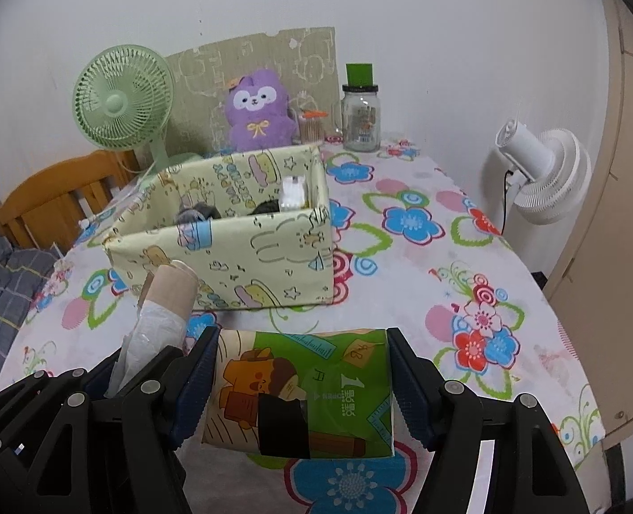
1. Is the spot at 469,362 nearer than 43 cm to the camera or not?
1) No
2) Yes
2
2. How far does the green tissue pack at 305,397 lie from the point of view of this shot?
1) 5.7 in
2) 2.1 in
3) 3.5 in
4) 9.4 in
3
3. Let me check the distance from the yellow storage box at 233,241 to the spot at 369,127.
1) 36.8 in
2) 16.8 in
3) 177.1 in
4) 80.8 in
2
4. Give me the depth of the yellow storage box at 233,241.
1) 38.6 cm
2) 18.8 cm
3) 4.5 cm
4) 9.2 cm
2
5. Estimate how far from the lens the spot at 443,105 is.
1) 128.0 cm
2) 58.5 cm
2
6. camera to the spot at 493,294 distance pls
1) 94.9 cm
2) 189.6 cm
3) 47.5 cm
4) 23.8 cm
4
